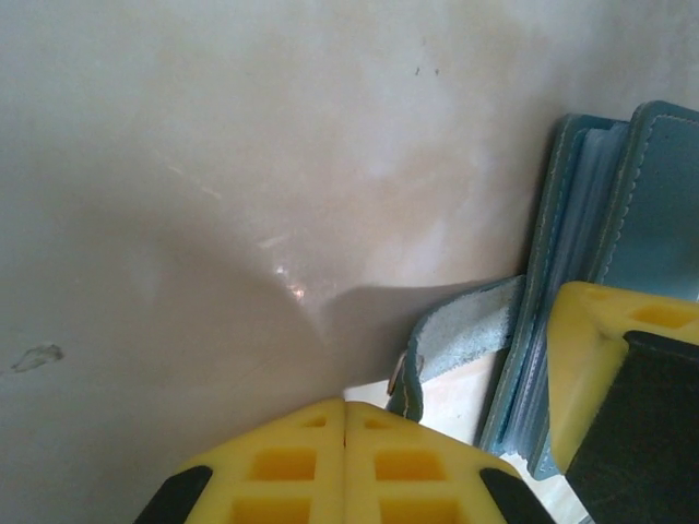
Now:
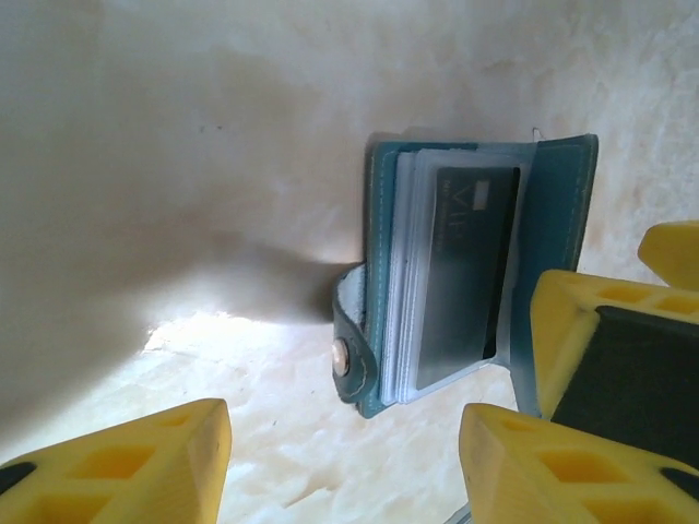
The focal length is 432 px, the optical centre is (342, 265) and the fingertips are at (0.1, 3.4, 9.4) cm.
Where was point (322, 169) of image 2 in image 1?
[527, 142]
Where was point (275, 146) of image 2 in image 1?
[488, 105]
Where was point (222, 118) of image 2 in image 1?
[442, 58]
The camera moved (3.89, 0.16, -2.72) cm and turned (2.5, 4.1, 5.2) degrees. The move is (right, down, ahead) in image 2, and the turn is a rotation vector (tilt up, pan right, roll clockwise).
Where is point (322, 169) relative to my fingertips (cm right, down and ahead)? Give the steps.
Match in image 1: (527, 142)
Lens distortion: small
Without the rotation = (527, 142) rotated by (-2.5, -4.1, -5.2) degrees = (479, 151)
Shift in x = 479 − 322 = 157 px
Pixels from centre = 479 − 342 = 137 px
Depth = (focal length × move right − pixels from centre × move ahead) ÷ shift = (432 × 3.89 − 137 × (-2.72)) ÷ 157 = (1680.48 − (-372.64)) ÷ 157 = 2053.12 ÷ 157 = 13.1 cm
Right of the camera = (x − centre x) × depth ÷ focal length = (322 − 342) × 13.1 ÷ 432 = -0.6 cm
Down from the camera = (y − centre y) × depth ÷ focal length = (169 − 265) × 13.1 ÷ 432 = -2.9 cm
Offset = (right, down, depth) − fingertips = (-0.6, -2.9, 13.1) − (0.1, 3.4, 9.4) = (-0.7, -6.3, 3.7) cm
Between the fingers? no
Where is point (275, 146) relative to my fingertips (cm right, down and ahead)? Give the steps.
Match in image 1: (488, 105)
Lens distortion: small
Without the rotation = (488, 105) rotated by (-2.5, -4.1, -5.2) degrees = (439, 118)
Shift in x = 439 − 275 = 164 px
Pixels from centre = 439 − 342 = 97 px
Depth = (focal length × move right − pixels from centre × move ahead) ÷ shift = (432 × 3.89 − 97 × (-2.72)) ÷ 164 = (1680.48 − (-263.84)) ÷ 164 = 1944.32 ÷ 164 = 11.9 cm
Right of the camera = (x − centre x) × depth ÷ focal length = (275 − 342) × 11.9 ÷ 432 = -1.8 cm
Down from the camera = (y − centre y) × depth ÷ focal length = (146 − 265) × 11.9 ÷ 432 = -3.3 cm
Offset = (right, down, depth) − fingertips = (-1.8, -3.3, 11.9) − (0.1, 3.4, 9.4) = (-1.9, -6.7, 2.5) cm
Between the fingers? no
